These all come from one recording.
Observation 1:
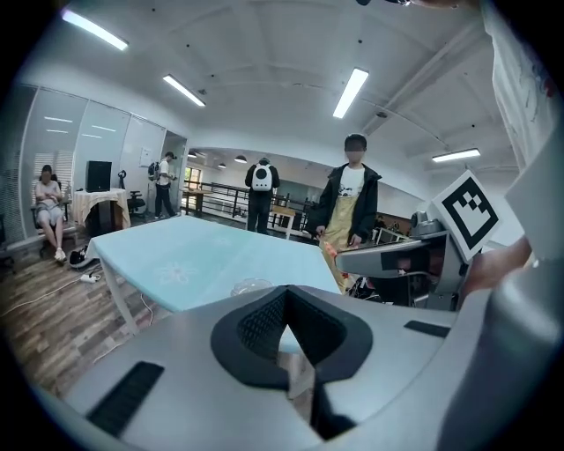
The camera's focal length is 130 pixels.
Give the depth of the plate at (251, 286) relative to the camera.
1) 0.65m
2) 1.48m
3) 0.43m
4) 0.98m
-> 3) 0.43m
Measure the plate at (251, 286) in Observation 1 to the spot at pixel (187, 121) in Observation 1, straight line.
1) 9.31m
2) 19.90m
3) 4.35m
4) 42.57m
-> 3) 4.35m
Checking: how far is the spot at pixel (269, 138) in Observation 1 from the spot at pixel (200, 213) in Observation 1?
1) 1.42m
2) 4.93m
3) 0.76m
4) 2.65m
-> 4) 2.65m
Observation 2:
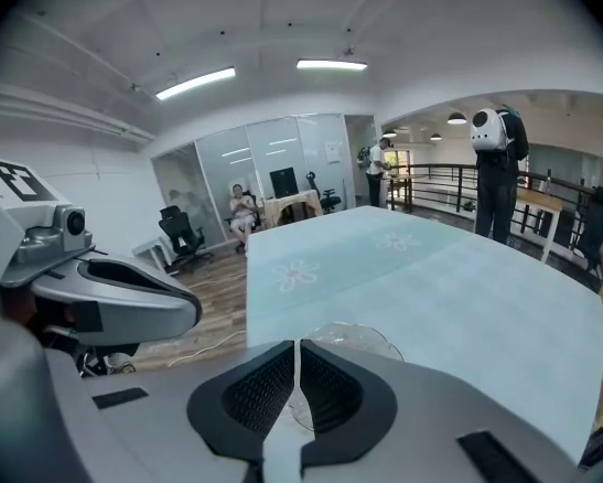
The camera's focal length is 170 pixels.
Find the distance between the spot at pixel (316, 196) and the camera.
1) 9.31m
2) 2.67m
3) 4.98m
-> 2) 2.67m
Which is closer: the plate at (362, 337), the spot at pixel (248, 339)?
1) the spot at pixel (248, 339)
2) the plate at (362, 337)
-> 2) the plate at (362, 337)
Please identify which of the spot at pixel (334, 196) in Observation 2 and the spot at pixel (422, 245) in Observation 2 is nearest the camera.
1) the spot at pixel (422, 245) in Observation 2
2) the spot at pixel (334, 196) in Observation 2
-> 1) the spot at pixel (422, 245) in Observation 2
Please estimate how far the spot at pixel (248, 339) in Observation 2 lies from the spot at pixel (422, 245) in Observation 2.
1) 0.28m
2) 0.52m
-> 2) 0.52m
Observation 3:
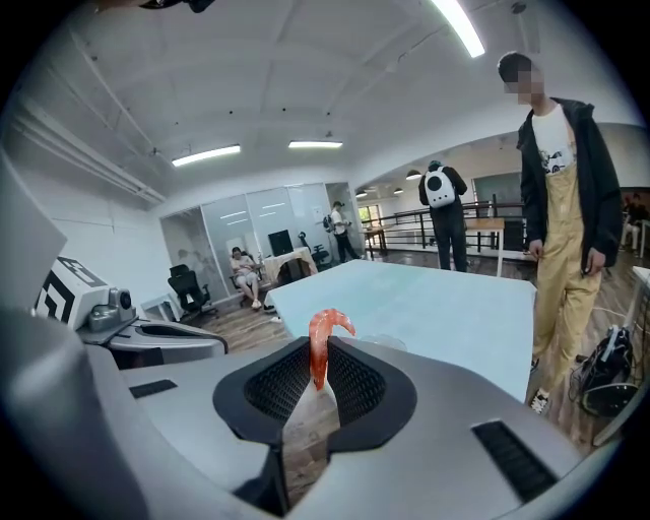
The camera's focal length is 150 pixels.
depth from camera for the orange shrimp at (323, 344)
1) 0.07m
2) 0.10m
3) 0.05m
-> 2) 0.10m
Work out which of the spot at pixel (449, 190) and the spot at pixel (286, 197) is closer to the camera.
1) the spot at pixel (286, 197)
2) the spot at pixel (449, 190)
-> 2) the spot at pixel (449, 190)
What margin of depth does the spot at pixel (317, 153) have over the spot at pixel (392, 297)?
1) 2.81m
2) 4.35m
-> 1) 2.81m
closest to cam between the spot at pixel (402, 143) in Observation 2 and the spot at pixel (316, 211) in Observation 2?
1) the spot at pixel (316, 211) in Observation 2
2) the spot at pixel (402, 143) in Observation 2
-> 1) the spot at pixel (316, 211) in Observation 2
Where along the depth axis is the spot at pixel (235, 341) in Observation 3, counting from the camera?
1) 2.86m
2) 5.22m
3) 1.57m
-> 3) 1.57m
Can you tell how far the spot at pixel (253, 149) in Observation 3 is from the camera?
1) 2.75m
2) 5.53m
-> 1) 2.75m
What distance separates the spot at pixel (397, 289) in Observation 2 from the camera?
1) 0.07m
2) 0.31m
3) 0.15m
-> 2) 0.31m
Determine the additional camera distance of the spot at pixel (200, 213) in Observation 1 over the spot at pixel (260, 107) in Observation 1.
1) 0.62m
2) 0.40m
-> 1) 0.62m
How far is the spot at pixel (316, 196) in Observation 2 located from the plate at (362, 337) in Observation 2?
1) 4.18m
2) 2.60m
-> 2) 2.60m
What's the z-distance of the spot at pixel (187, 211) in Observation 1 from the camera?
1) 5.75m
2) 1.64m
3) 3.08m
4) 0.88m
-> 3) 3.08m
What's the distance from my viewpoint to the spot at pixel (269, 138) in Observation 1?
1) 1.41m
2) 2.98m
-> 2) 2.98m
